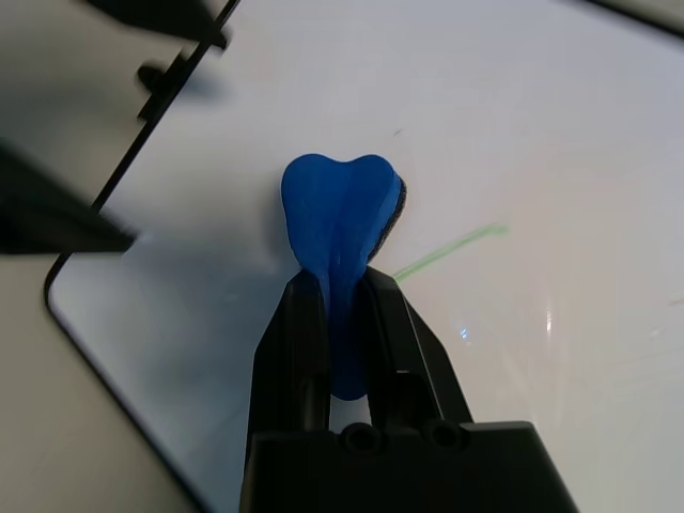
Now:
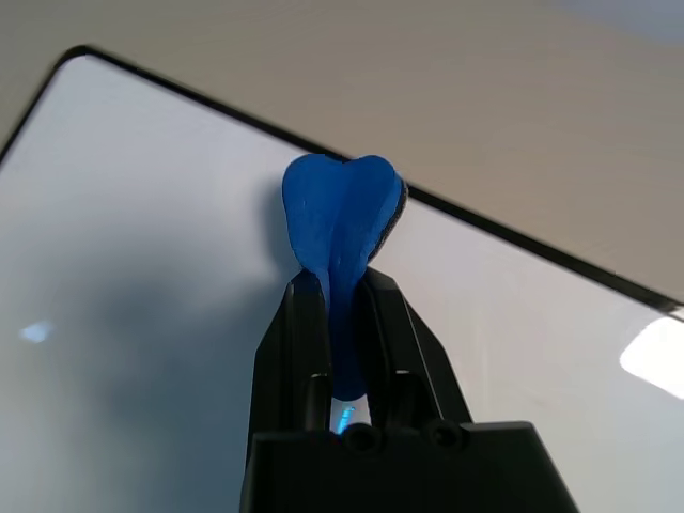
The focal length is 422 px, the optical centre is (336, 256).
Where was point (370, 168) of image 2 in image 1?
on the gripper
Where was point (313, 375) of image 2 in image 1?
on the gripper
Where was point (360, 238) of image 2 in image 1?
moved
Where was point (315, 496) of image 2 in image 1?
on the gripper
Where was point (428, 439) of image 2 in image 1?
on the gripper
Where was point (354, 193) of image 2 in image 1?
moved
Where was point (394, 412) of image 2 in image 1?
on the gripper
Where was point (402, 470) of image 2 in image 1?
on the gripper
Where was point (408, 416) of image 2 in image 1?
on the gripper
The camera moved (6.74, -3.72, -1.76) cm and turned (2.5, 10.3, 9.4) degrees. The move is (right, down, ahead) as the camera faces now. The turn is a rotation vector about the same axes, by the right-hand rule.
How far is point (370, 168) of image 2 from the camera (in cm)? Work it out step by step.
Same point in image 1: it moves with the camera, so can't triangulate
Depth ≈ 13.7 cm
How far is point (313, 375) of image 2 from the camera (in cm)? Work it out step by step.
Same point in image 1: it moves with the camera, so can't triangulate
Depth ≈ 8.2 cm
